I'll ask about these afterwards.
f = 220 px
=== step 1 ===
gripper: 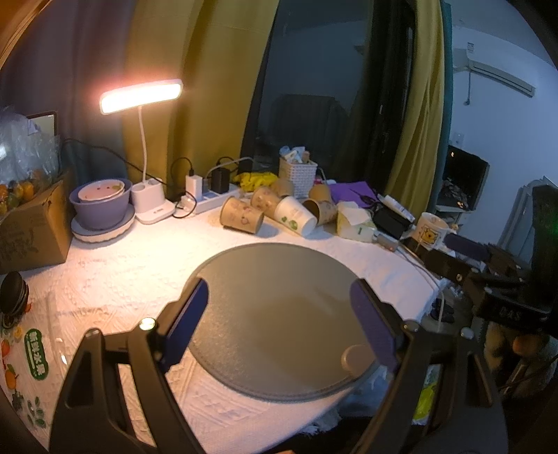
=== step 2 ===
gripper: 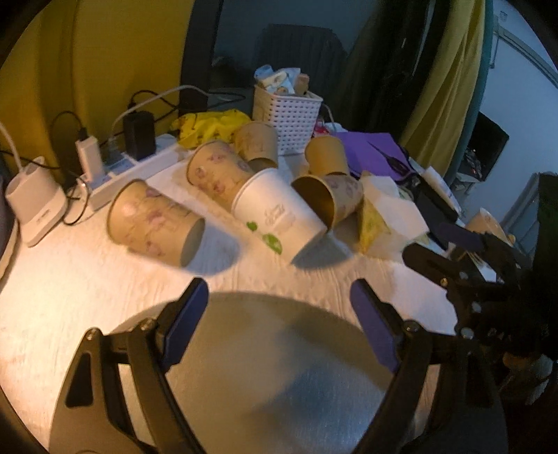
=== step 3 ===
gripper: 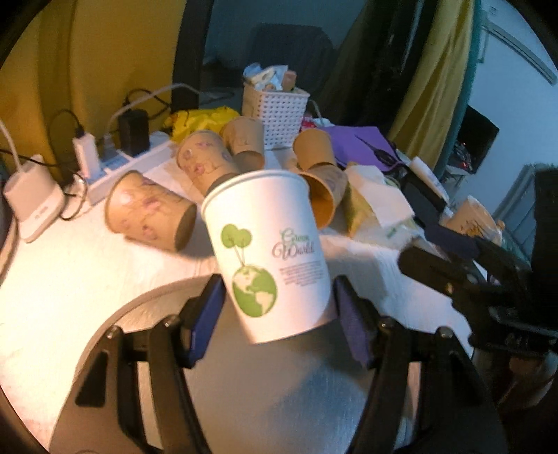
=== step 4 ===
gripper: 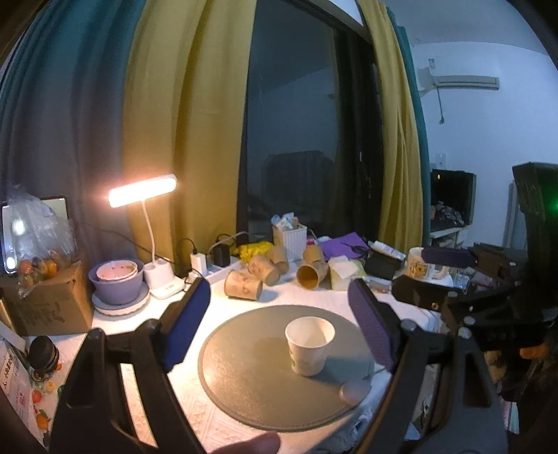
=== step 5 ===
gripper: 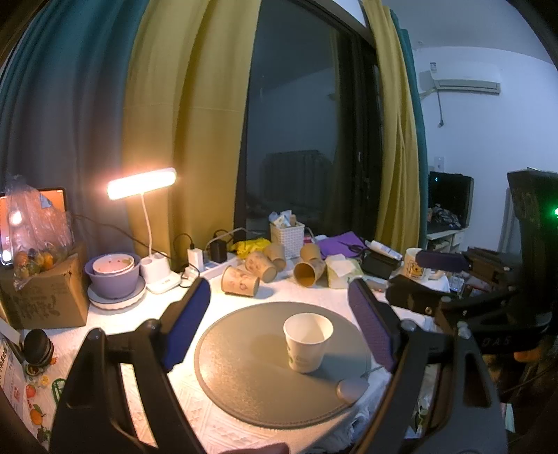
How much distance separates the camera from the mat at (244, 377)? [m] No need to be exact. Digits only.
0.27
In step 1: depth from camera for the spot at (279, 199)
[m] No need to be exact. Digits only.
0.53
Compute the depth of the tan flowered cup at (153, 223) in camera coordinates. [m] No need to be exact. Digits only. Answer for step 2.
0.16
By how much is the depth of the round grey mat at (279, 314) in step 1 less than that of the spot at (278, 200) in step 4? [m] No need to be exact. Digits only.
0.63
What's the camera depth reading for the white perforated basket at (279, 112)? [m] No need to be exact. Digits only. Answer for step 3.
0.34
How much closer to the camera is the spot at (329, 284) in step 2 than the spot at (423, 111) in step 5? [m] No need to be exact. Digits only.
1.46
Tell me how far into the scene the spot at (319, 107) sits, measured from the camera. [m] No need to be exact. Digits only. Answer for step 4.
1.05
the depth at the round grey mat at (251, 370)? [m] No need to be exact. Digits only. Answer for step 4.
0.29
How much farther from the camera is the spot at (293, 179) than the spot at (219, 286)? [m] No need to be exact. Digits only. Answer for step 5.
0.42
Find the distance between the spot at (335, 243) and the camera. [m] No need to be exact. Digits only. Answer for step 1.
0.49
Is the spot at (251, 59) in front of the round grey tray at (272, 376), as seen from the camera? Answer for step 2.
No.
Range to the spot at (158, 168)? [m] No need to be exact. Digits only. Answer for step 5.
0.47
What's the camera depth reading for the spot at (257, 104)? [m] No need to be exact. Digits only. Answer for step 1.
0.60
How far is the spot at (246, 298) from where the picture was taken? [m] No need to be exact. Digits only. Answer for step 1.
0.31
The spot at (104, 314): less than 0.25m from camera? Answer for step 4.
No.
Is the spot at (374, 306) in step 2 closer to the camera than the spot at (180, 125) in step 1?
Yes.
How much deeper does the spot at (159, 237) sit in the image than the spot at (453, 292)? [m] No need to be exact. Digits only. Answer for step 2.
0.07
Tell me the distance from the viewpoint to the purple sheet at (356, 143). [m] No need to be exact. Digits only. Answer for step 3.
0.41
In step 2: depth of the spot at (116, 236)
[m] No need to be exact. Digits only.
0.16
